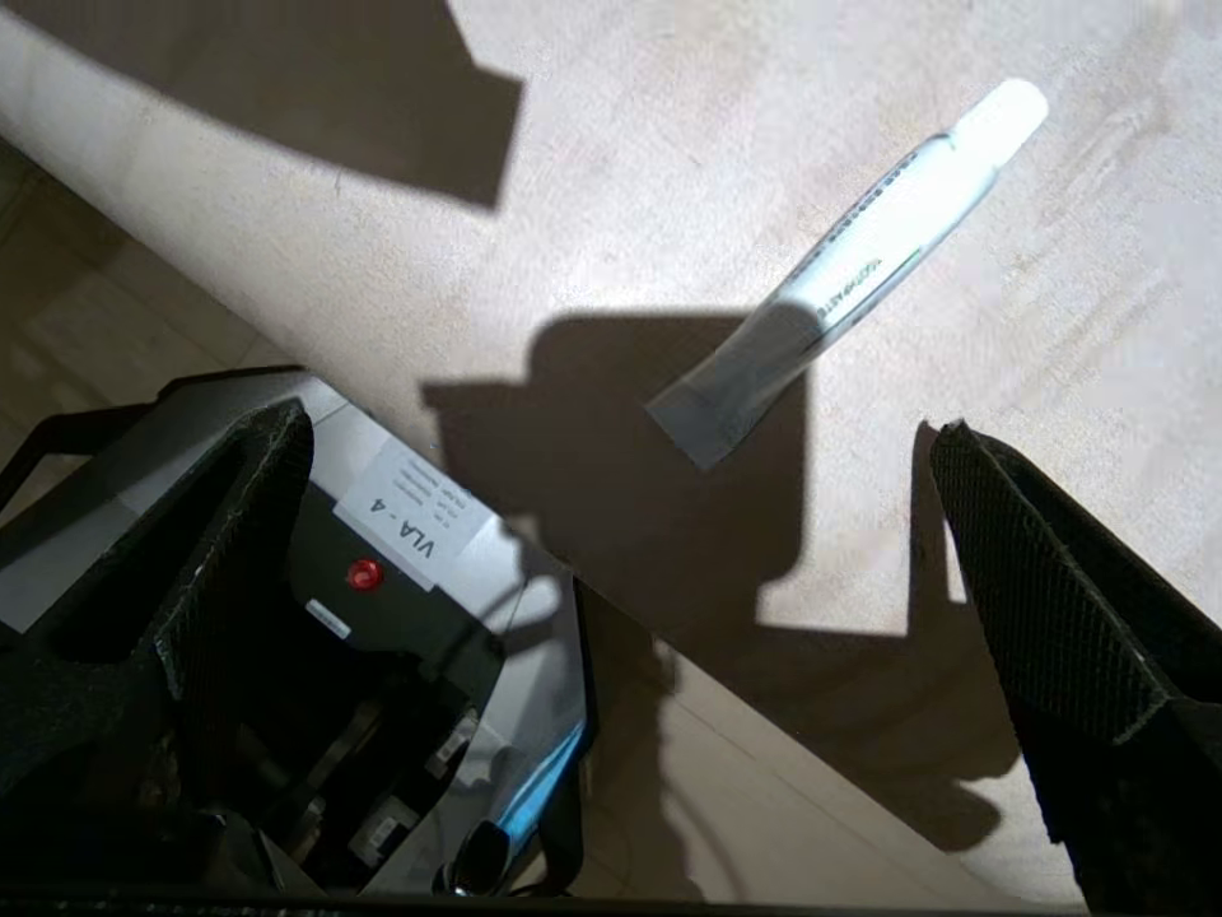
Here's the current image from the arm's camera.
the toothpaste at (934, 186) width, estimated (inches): 0.5
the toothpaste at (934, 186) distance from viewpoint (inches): 4.8
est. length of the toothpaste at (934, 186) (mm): 75
